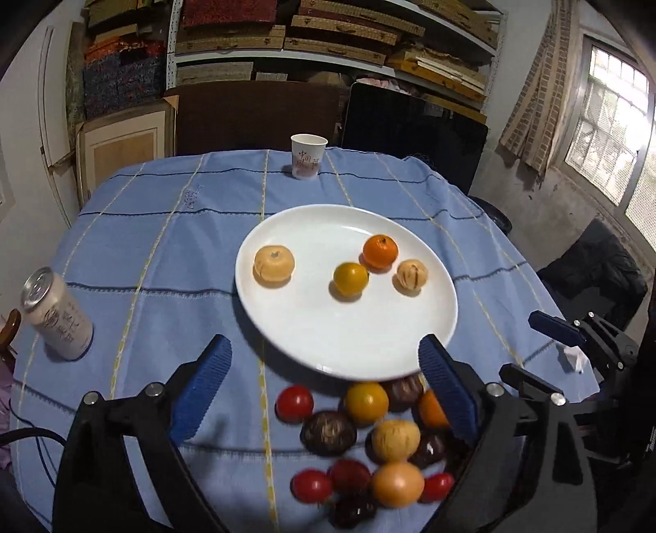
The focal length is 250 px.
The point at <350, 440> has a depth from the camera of 16.4 cm.
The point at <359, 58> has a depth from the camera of 94.7 cm.
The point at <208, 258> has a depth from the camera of 29.6 cm.
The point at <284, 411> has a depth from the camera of 17.4 cm.
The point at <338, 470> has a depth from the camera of 14.3 cm.
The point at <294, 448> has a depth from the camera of 16.9 cm.
